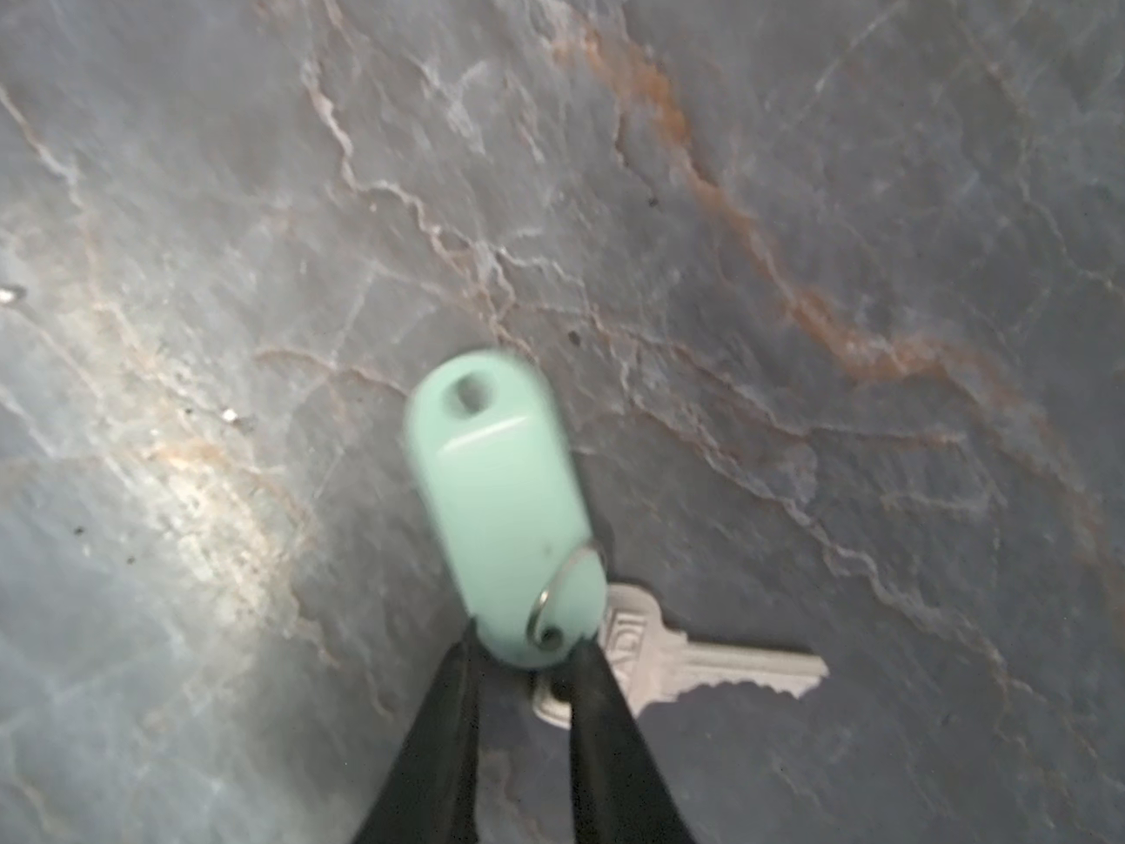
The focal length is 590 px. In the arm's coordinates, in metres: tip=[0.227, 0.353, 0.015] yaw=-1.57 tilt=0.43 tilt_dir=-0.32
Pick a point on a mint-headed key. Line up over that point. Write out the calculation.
Mint-headed key: at (498, 508)
Where the gripper would land: (513, 665)
Gap right in the image ≈ -0.003 m
Gap up in the image ≈ 0.027 m
Image right, in the arm's axes = (cos(yaw), sin(yaw)) = (cos(-1.57), sin(-1.57)) = (0.001, -1.000)
Image up, in the arm's axes = (-sin(yaw), cos(yaw)) = (1.000, 0.001)
Move = gap right · image right + gap up · image up = -0.003 · (0.001, -1.000) + 0.027 · (1.000, 0.001) = (0.027, 0.003) m
Goal = tip + move = (0.227, 0.353) + (0.027, 0.003) = (0.254, 0.356) m
Length of the move = √(0.027² + 0.003²) = 0.027 m
Lined up before the move (within 0.02 m)? 0.027 ≥ 0.02, so no
